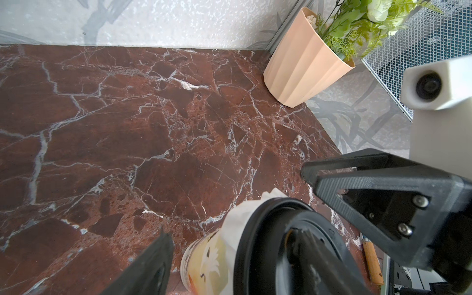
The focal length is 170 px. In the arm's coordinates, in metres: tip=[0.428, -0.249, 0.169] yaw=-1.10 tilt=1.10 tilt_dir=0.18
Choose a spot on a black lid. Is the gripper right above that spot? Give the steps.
Black lid: pixel (266, 273)
Going straight down, the gripper lands at: (235, 240)
Error right in the picture ≈ 0.008 m
Error up in the picture ≈ -0.014 m
Picture right, in the arm's axes = (cos(yaw), sin(yaw)) = (cos(-1.10), sin(-1.10)) = (0.454, -0.891)
Picture up, in the arm's axes = (-sin(yaw), cos(yaw)) = (0.891, 0.454)
Move = error right × picture right + error up × picture up = 0.008 × (0.454, -0.891) + (-0.014) × (0.891, 0.454) = (-0.009, -0.013) m
New position = tip + move = (0.428, -0.249) + (-0.009, -0.013) = (0.419, -0.262) m
Distance to move = √((-0.009)² + (-0.013)²) = 0.016 m
Lined up (within 0.02 m)? 0.016 < 0.02, so yes
